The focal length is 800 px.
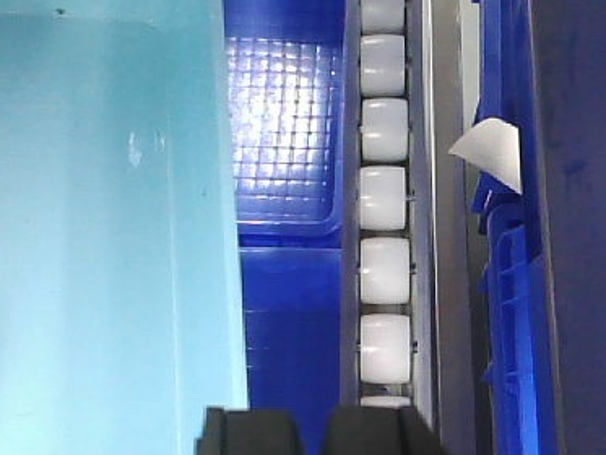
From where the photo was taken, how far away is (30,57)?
11.87 inches

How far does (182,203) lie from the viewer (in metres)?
0.296

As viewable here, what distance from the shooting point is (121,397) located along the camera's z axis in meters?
0.275

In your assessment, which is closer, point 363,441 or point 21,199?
point 363,441

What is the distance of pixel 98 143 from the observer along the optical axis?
0.299 m

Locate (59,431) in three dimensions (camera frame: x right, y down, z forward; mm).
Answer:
(-81, 68, 268)

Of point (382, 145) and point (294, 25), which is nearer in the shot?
point (382, 145)

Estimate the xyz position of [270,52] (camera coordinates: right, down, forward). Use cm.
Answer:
(-3.8, -20.5, 94.7)

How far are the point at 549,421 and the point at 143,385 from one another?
0.145 meters

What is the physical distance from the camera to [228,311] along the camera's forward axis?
21.8 centimetres

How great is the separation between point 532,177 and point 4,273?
21.0cm

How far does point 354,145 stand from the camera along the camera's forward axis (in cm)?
40.8

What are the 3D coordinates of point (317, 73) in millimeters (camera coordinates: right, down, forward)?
(17, -179, 939)

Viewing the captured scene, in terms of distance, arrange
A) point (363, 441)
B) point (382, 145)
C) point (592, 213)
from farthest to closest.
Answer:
point (382, 145) > point (592, 213) > point (363, 441)

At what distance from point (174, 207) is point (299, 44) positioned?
0.676m

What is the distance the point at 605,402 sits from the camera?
0.279 m

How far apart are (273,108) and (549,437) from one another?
690 mm

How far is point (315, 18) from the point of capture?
3.102 feet

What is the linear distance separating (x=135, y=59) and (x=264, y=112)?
0.617 meters

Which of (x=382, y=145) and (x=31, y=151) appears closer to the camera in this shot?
(x=31, y=151)

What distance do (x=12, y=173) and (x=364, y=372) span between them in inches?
6.15

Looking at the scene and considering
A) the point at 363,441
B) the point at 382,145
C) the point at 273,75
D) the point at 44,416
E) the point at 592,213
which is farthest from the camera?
the point at 273,75

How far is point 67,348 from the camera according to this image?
10.82 inches
